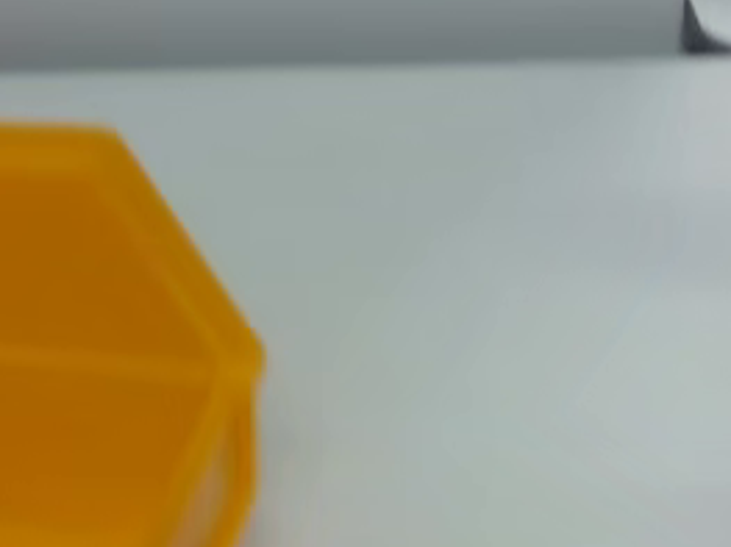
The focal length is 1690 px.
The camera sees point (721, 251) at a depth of five hundred eighty-five millimetres.
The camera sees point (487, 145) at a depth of six hundred sixty millimetres.
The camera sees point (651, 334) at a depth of five hundred forty millimetres.
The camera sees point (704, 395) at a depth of five hundred eleven millimetres.
